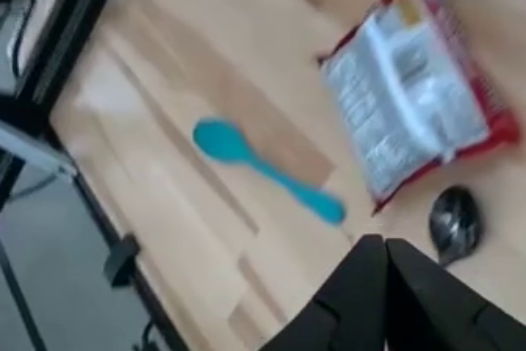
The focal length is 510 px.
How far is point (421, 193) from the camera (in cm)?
37.0
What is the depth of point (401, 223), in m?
0.376
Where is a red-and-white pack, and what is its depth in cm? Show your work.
Pixel: (426, 115)
Edge pixels: (341, 112), (469, 50)
Apparent size = sqrt((469 - 341)^2 + (112 - 50)^2) = 142 px
Real size: about 10.0 cm
Distance from the camera = focal length * real size / apparent size = 510 * 10.0 / 142 = 35.9 cm
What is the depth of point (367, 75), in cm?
36.0
